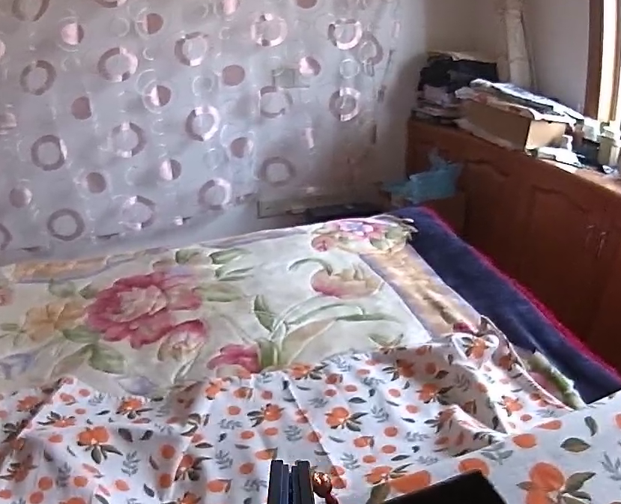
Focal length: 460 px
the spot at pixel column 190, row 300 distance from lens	98 cm.
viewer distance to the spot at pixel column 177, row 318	92 cm.
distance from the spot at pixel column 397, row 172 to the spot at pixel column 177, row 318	157 cm.
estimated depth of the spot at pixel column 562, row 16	160 cm.
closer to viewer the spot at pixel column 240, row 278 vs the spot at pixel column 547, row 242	The spot at pixel column 240, row 278.
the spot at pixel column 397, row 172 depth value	222 cm.
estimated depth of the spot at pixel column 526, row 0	174 cm.
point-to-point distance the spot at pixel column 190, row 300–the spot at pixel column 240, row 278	14 cm.
